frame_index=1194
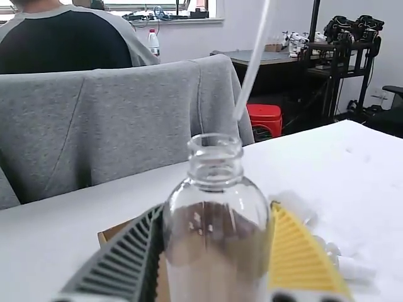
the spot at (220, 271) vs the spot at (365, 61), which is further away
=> The spot at (365, 61)
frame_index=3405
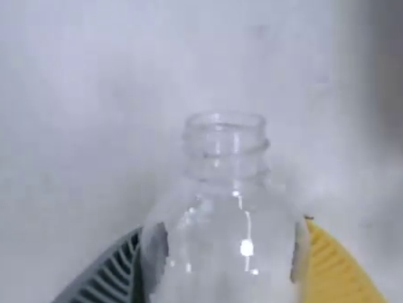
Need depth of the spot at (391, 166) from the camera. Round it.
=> 13cm
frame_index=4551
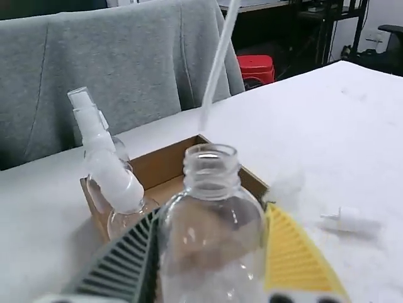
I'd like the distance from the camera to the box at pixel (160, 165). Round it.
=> 36cm
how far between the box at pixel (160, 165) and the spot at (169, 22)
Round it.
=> 25cm
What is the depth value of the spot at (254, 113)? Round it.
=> 53cm
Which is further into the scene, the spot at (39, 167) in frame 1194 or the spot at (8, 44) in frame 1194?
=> The spot at (8, 44) in frame 1194
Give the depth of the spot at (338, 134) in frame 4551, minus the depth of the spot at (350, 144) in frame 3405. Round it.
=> 31cm
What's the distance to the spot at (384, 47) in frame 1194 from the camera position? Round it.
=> 222cm
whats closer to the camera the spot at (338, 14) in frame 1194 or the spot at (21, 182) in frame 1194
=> The spot at (21, 182) in frame 1194
